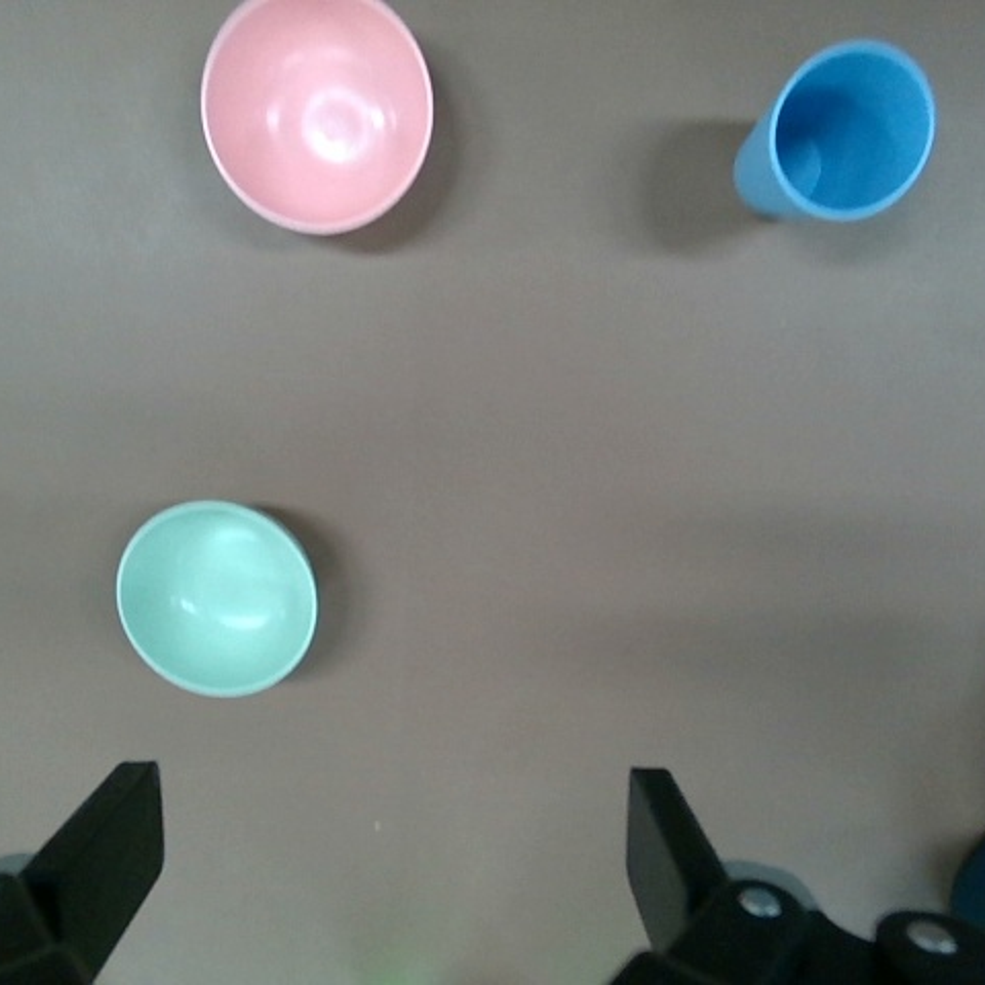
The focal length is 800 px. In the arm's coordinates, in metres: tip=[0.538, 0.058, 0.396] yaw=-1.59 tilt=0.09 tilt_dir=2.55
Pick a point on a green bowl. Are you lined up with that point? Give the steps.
Green bowl: at (214, 598)
Spot straight below the gripper: (460, 472)
Offset right in the image ≈ -0.180 m
Offset up in the image ≈ -0.090 m
Image right, in the arm's axes = (cos(yaw), sin(yaw)) = (cos(-1.59), sin(-1.59)) = (-0.019, -1.000)
Image up, in the arm's axes = (-sin(yaw), cos(yaw)) = (1.000, -0.019)
Move = offset right * image right + offset up * image up = -0.180 * (-0.019, -1.000) + (-0.090) * (1.000, -0.019) = (-0.087, 0.182) m
Goal = tip + move = (0.538, 0.058) + (-0.087, 0.182) = (0.451, 0.240) m
Distance to move = sqrt((-0.087)^2 + 0.182^2) = 0.202 m
Lined up (within 0.02 m)? 0.202 >= 0.02, so no
